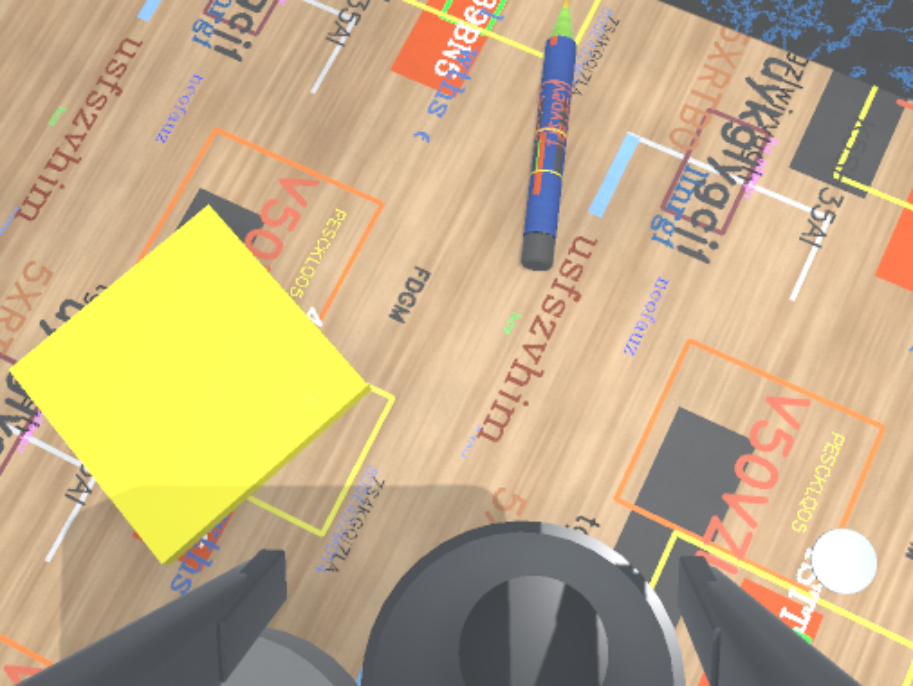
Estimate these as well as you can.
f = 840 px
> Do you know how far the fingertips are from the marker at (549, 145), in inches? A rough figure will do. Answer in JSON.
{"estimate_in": 8}
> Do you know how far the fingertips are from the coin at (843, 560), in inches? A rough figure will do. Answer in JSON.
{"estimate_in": 7}
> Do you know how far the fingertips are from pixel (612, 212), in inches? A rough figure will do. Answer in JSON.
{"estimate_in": 8}
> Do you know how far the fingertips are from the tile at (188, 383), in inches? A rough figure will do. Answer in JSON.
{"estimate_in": 8}
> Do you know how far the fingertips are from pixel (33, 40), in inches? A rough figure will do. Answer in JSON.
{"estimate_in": 13}
